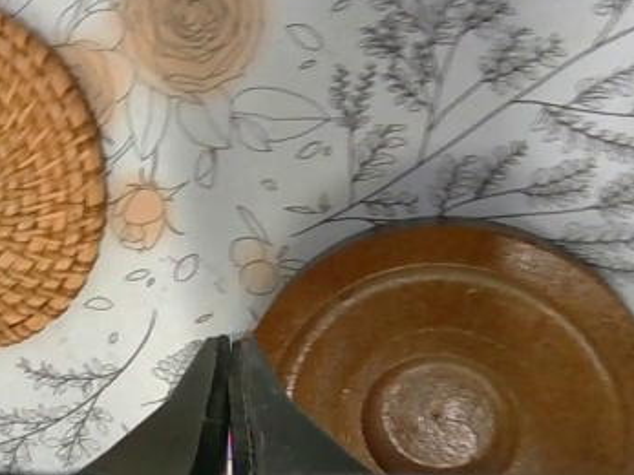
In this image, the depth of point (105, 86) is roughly 0.193 m.
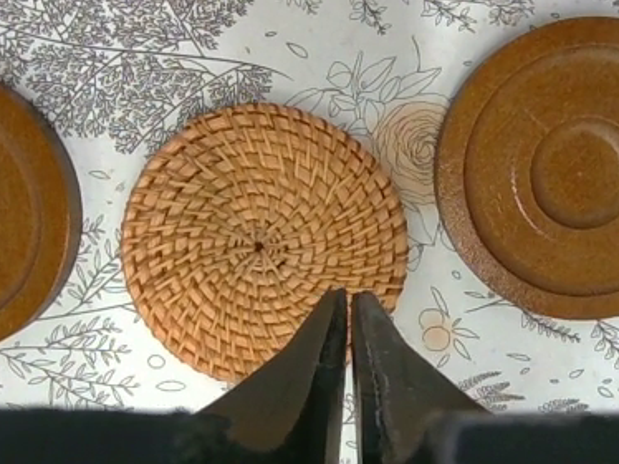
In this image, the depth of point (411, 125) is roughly 0.239 m.
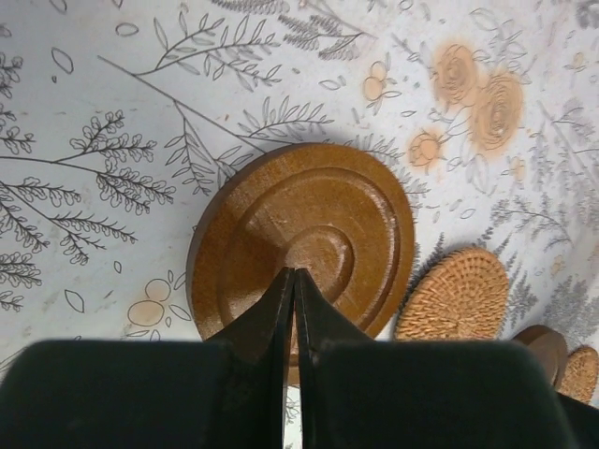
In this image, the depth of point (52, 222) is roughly 0.114 m.
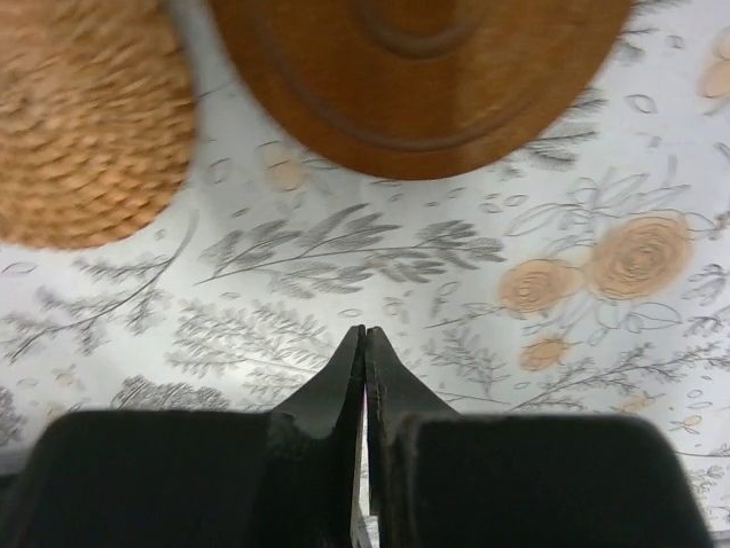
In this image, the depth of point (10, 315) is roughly 0.174 m.
